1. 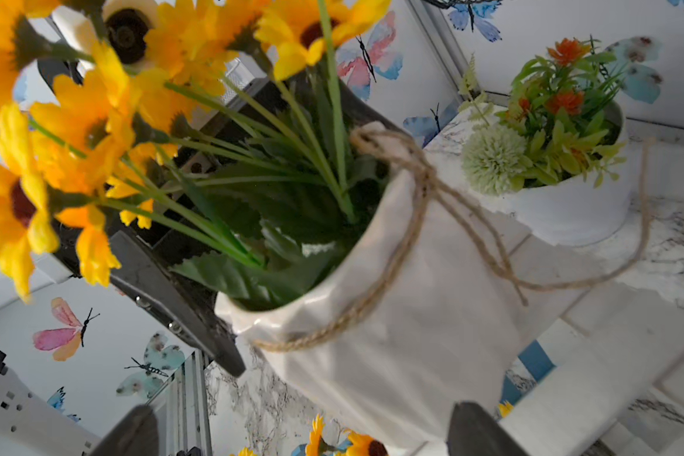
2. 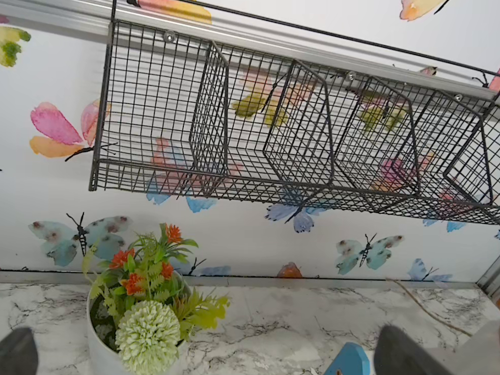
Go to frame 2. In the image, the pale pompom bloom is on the left.
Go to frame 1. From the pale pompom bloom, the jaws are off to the left as seen in the photo.
